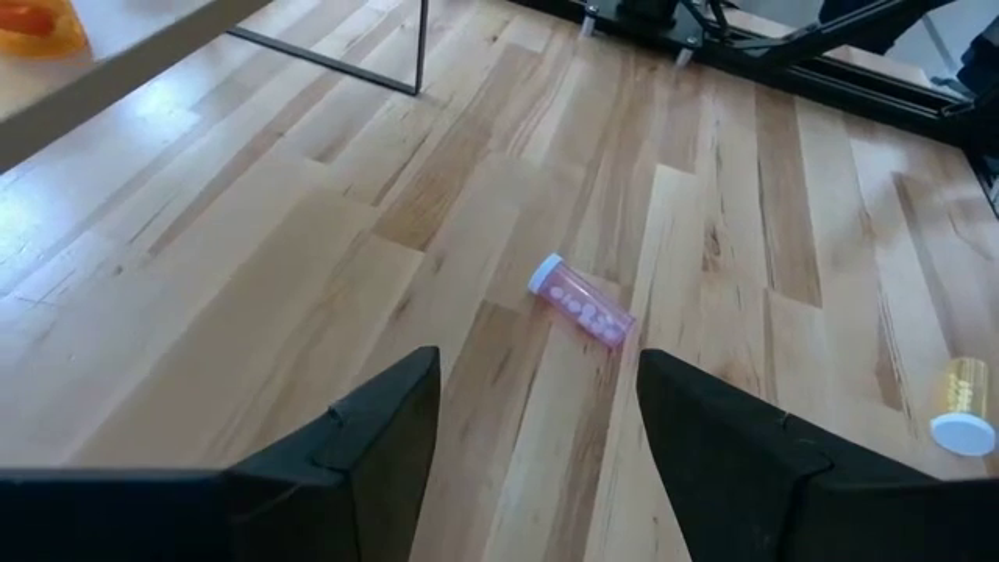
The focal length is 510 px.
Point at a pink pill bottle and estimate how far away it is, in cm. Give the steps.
Position in the image: (559, 286)
Edge pixels: (539, 268), (623, 337)
Apparent size = √((623 − 539)² + (337 − 268)²) = 109 px
Actual size ≈ 6.4 cm
Depth = focal length × actual size / apparent size = 510 × 6.4 / 109 = 29.9 cm
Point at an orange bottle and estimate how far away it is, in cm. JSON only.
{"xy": [42, 33], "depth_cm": 14.5}
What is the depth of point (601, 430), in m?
0.265
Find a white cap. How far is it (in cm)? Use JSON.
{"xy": [962, 431], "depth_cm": 28.4}
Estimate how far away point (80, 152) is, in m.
0.316
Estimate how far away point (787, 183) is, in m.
0.430
